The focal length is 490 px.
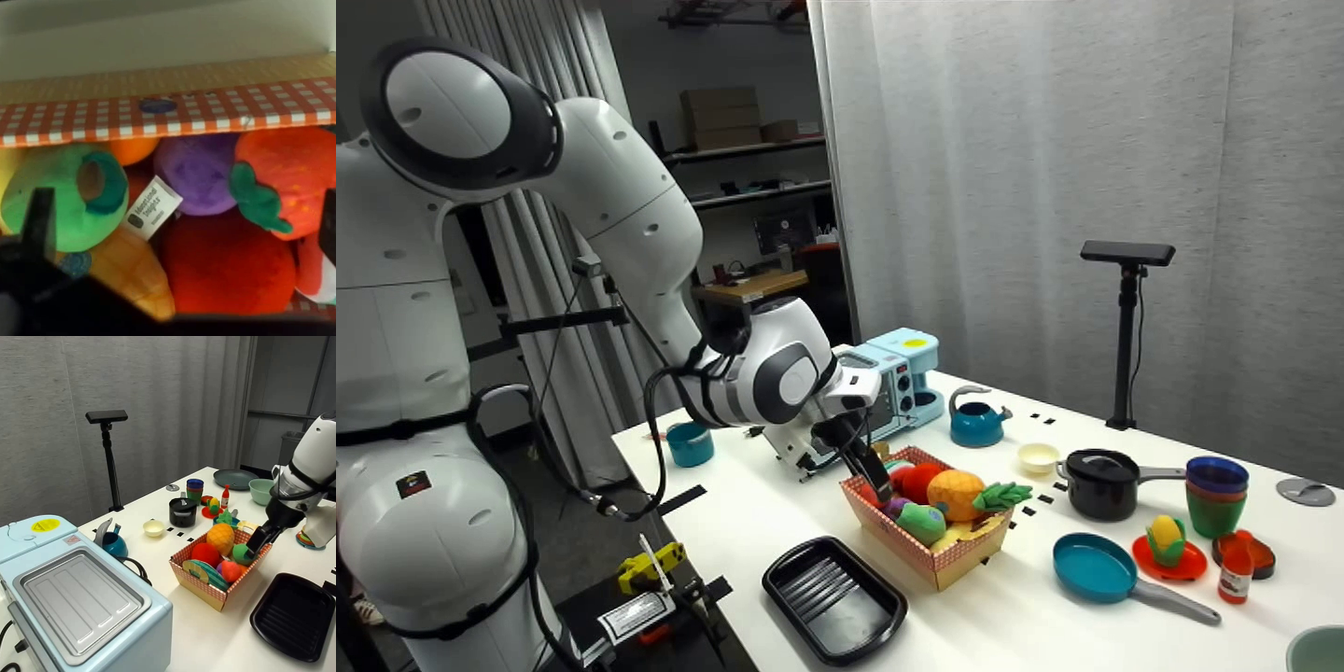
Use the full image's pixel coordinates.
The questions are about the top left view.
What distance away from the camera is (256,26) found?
12.12 inches

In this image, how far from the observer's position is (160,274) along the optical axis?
11.24 inches

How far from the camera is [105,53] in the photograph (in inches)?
12.13

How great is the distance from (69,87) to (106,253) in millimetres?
100

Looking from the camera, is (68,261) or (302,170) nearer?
(302,170)

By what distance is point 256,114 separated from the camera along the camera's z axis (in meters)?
0.226

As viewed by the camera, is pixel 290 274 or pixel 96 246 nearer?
pixel 96 246

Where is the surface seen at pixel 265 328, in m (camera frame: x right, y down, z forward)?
(0.018, 0.030, 0.099)

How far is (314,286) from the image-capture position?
0.984 feet

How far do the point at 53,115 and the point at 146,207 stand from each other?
8.1 cm

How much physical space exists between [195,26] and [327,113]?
0.372 feet

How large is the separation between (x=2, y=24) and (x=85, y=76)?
61 mm

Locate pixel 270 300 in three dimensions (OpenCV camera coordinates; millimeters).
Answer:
(56, 74, 292)

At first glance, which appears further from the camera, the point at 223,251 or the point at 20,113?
the point at 223,251

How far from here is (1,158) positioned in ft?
0.860

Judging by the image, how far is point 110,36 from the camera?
30.1cm

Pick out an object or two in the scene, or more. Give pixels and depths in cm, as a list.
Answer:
- green pear [63,172]: 22.5 cm
- purple fruit [197,172]: 27.2 cm
- strawberry [302,172]: 22.1 cm
- red fruit [225,273]: 28.8 cm

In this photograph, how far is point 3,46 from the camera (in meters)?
0.296
